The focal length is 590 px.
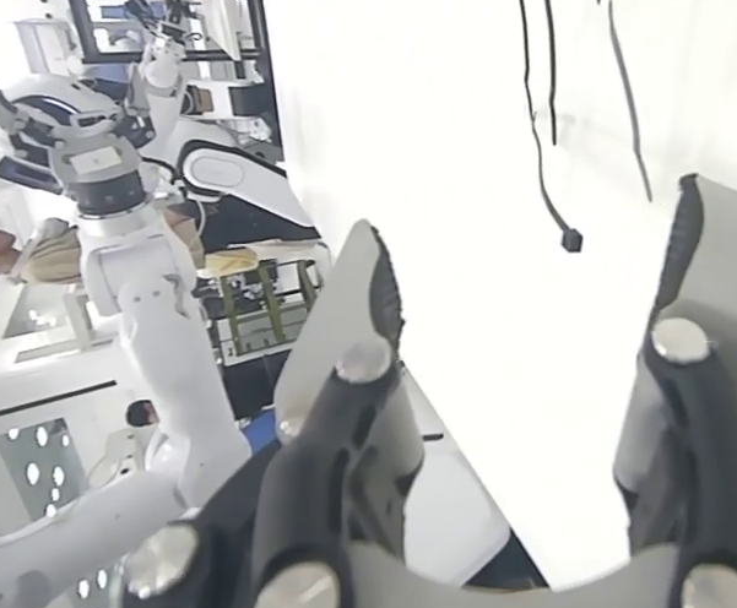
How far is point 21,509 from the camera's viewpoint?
603.3 cm

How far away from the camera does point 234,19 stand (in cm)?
162.8

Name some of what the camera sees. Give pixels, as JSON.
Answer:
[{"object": "ties", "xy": [525, 20]}]

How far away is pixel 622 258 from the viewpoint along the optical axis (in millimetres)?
175

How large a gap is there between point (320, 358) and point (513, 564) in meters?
0.571

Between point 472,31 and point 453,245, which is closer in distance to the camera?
point 472,31

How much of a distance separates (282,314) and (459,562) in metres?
4.554

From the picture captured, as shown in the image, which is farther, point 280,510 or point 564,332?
point 564,332

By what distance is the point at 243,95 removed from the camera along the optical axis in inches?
129.94

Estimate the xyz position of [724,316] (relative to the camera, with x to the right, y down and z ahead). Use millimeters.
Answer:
(54, 2, 73)

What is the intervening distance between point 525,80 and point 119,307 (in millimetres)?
622

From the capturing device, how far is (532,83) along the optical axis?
0.200 m

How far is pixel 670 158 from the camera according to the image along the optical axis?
0.142 meters

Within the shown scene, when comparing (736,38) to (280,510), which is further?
(736,38)

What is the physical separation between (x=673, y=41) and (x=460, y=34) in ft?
0.449

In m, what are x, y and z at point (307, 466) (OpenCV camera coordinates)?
(-0.006, 0.020, 0.077)

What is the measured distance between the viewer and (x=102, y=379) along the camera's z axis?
230.08 inches

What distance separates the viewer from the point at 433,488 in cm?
63.0
